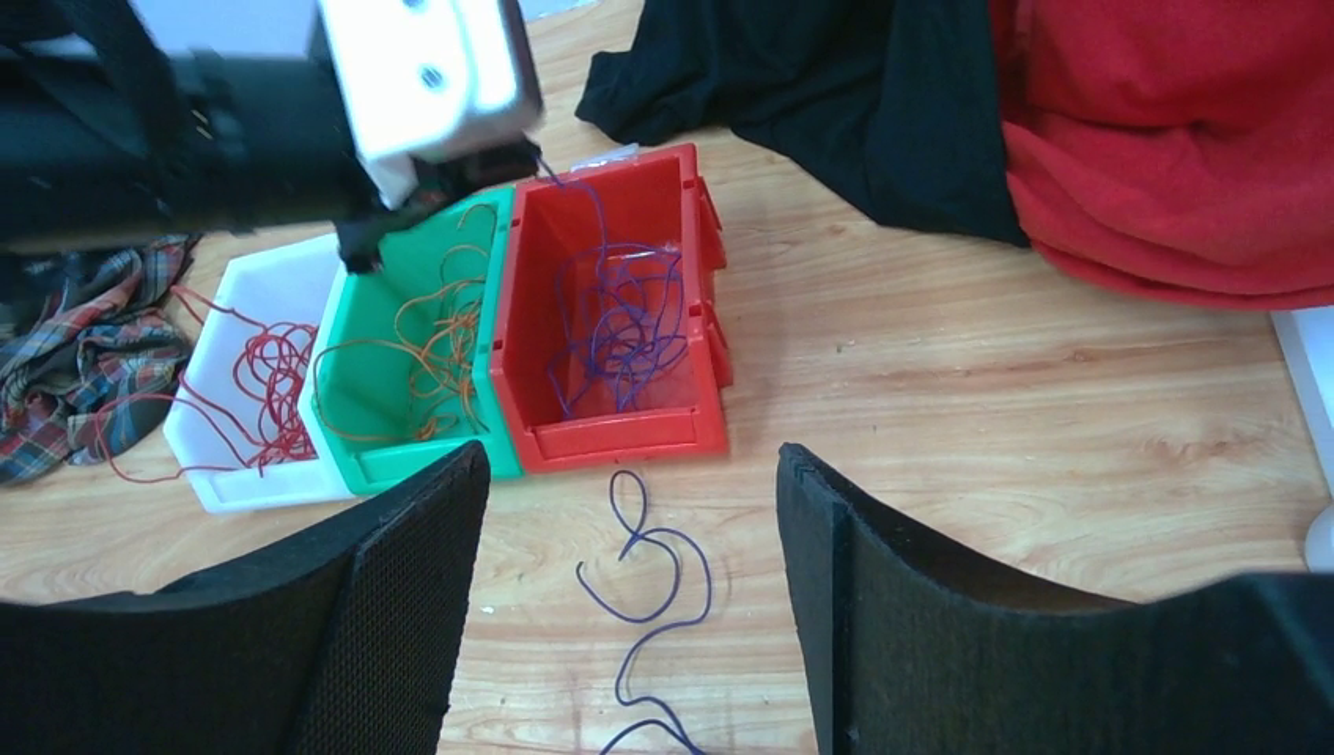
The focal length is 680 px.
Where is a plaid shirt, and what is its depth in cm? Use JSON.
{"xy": [99, 353], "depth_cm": 57.5}
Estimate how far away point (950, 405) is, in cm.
35.9
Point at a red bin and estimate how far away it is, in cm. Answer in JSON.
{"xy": [571, 431], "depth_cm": 37.5}
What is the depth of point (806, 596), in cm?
11.7
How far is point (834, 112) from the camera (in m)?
0.467
